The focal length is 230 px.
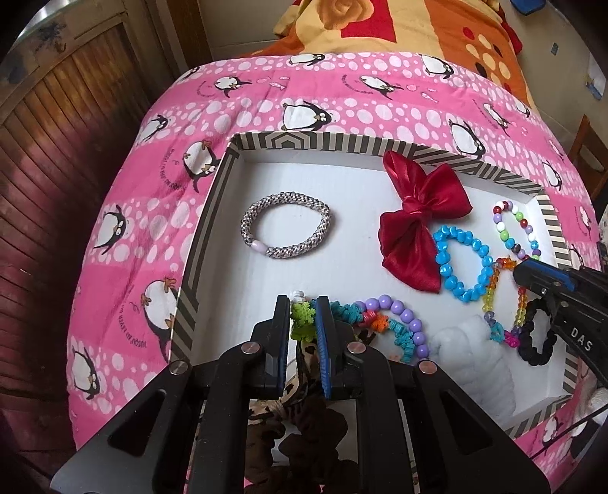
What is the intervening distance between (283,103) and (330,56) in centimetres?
12.9

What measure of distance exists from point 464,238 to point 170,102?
0.370 metres

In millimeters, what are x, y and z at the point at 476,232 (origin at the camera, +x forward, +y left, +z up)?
(164, -154, 15)

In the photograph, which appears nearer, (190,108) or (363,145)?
(363,145)

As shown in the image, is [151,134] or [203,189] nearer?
[203,189]

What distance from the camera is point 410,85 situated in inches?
8.79

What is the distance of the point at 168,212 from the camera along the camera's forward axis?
0.584 feet

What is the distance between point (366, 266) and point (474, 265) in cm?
9.6

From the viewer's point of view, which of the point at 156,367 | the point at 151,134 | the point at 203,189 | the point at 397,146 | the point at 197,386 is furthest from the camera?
the point at 151,134

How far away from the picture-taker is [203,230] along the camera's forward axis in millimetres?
139

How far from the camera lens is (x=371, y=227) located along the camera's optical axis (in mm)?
167

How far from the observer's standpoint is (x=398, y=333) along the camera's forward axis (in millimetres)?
132

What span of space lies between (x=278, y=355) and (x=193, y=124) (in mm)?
246

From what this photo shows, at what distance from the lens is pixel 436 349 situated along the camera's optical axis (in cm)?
11.4

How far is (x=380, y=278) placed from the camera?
153 mm

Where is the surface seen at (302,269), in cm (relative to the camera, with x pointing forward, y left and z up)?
(15.7, -0.1, -1.4)

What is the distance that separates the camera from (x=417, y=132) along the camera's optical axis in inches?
8.06
